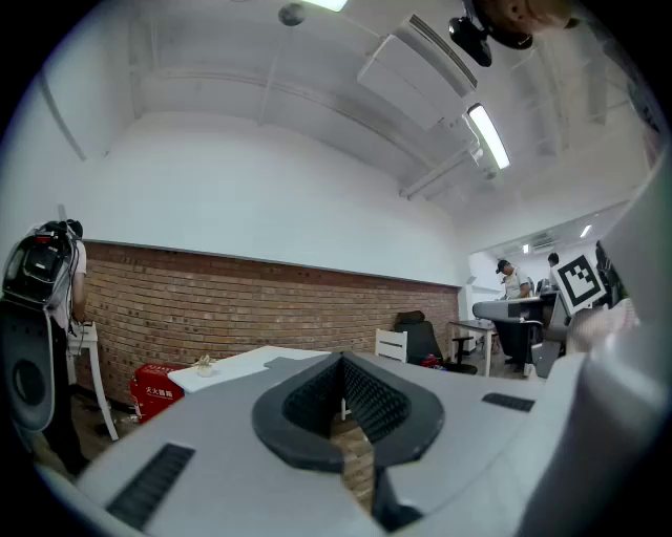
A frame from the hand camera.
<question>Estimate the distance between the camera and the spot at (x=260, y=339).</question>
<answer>1.135 meters</answer>
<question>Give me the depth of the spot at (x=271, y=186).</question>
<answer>1.305 meters</answer>
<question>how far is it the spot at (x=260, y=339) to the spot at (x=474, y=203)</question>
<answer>4.490 meters</answer>
